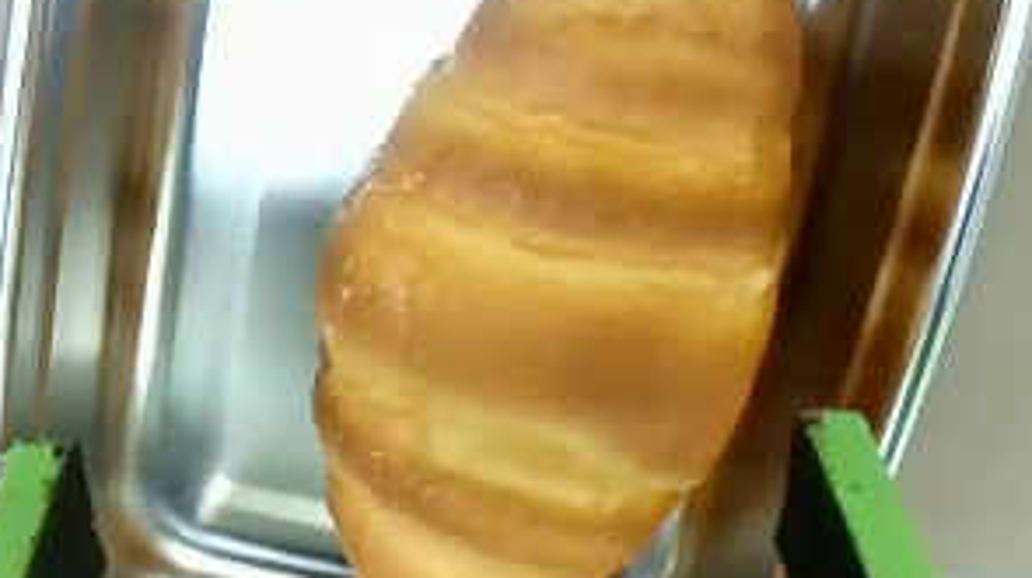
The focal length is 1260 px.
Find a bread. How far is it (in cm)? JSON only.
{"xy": [554, 253], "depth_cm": 17.0}
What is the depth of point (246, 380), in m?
0.226
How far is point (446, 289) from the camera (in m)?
0.174
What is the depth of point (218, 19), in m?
0.209
